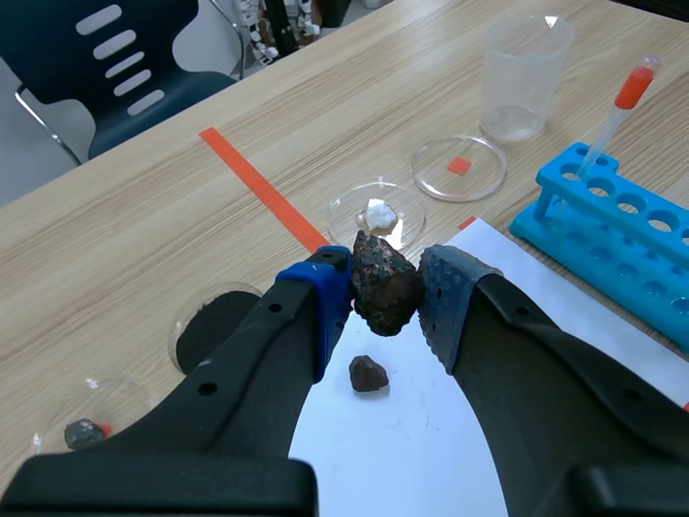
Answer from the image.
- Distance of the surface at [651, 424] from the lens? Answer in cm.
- 6.6 cm
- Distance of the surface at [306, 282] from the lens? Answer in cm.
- 11.4 cm
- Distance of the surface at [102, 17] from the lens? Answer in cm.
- 94.9 cm
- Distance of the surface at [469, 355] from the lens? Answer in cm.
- 11.7 cm
